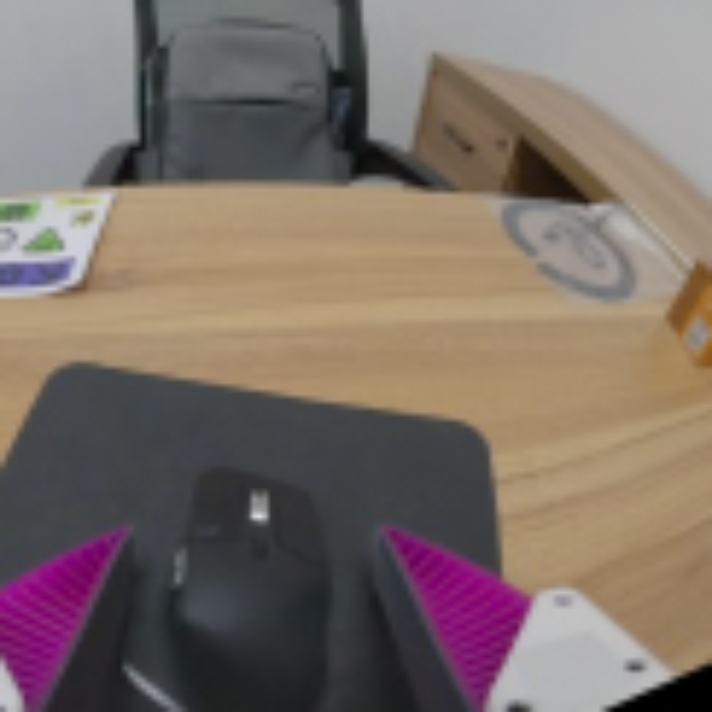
> Depth ordering question: the spot at (x=207, y=283) in front of the spot at (x=224, y=440) relative to the camera? Yes or no?
no
> camera to the spot at (x=107, y=20) distance pls
Use mm. Roughly is fine.
Roughly 1085mm.
> Where along the depth axis is the spot at (x=32, y=306), counting from the camera, in mm? Roughly is fine.
I'd estimate 287mm.
> camera to the spot at (x=271, y=697) distance pls
Use mm. Roughly is fine.
149mm, roughly.
